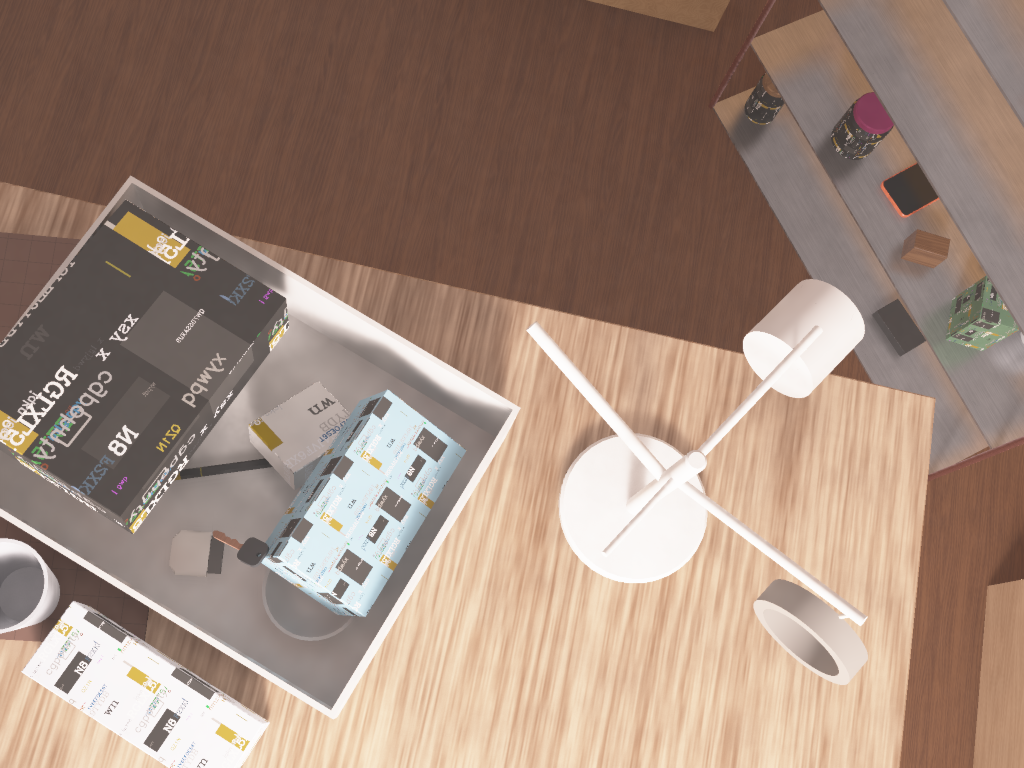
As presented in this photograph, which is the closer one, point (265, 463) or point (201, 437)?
point (201, 437)

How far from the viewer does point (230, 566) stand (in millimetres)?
1049

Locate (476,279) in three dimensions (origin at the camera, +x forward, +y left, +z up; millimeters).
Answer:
(2133, 66, 194)

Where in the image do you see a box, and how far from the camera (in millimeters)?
(143,693), 954 millimeters

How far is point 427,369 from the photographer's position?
1031 mm

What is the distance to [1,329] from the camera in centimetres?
108.4

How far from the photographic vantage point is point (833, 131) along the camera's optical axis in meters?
2.012

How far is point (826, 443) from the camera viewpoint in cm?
115.4

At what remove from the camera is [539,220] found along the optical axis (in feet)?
7.149

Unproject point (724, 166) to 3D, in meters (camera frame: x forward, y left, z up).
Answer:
(2.256, -0.417, 0.427)

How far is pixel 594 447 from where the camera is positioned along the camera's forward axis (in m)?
1.110

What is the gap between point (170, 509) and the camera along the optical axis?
1056mm

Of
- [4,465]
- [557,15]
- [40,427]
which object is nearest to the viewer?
[40,427]

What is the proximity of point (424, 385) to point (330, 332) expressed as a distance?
10.5cm

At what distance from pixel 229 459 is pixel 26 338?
0.220 m

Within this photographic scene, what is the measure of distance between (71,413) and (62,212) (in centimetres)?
29.4

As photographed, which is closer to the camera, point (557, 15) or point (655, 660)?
point (655, 660)

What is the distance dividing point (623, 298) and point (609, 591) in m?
1.133
